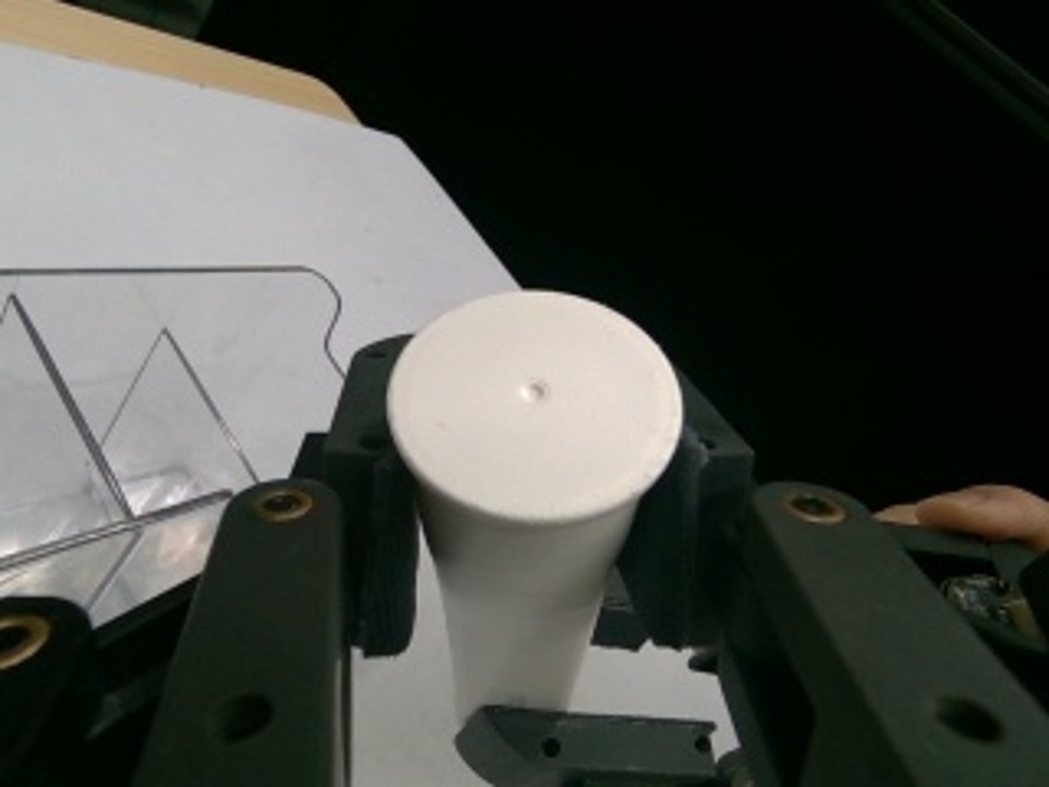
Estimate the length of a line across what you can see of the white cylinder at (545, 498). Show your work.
True span ≈ 2.9 cm
Edges: (424, 526), (660, 472)
Span in the image = sqrt((660 - 424)^2 + (526 - 472)^2) = 242 px
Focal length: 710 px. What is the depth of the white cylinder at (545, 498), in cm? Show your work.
Depth = focal length * true span / span in the image = 710 * 2.9 / 242 = 8.5 cm
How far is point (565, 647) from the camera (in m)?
0.103
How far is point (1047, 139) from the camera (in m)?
0.635
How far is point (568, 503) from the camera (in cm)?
7.9
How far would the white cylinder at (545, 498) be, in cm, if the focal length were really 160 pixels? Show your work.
Depth = focal length * true span / span in the image = 160 * 2.9 / 242 = 1.9 cm
